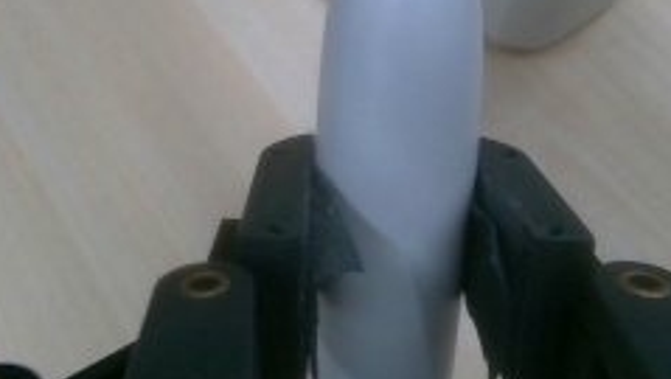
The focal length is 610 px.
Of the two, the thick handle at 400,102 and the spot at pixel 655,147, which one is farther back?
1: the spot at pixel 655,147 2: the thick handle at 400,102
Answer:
1
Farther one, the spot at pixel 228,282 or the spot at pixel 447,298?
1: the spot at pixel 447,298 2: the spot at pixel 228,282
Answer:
1
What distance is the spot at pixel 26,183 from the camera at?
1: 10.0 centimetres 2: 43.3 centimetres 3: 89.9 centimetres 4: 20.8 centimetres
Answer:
4
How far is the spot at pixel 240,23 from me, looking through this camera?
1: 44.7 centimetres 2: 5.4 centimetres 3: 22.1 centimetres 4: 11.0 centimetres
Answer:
3
